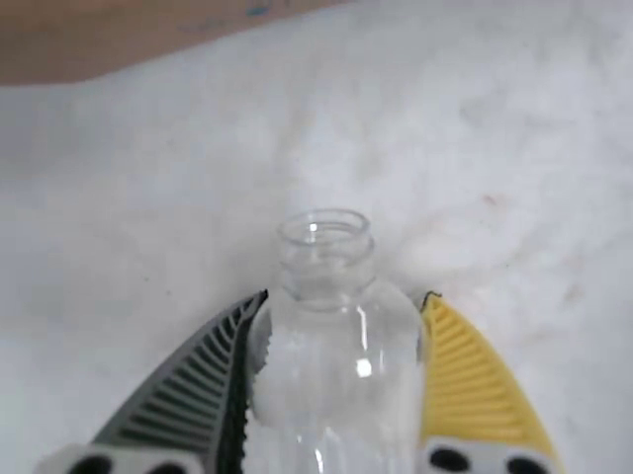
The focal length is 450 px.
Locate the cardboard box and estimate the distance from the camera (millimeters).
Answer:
(149, 40), 116 millimeters

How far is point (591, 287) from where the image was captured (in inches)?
5.35

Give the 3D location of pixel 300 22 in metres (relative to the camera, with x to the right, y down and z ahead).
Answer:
(-0.005, -0.058, 0.121)

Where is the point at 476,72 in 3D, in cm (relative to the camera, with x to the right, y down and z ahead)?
(4.3, -4.5, 12.1)

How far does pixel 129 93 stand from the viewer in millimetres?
128

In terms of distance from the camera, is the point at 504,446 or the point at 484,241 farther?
the point at 484,241

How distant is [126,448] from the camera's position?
9.3 centimetres

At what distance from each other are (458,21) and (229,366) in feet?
0.369

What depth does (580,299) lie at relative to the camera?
5.40 inches

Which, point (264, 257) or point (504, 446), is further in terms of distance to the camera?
point (264, 257)

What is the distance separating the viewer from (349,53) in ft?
0.400

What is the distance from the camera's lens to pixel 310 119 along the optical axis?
12.6 cm

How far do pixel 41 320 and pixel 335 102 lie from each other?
0.387 ft

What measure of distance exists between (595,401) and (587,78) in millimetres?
101

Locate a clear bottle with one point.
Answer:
(331,366)

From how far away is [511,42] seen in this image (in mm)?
119

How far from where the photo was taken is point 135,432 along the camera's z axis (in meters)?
0.098
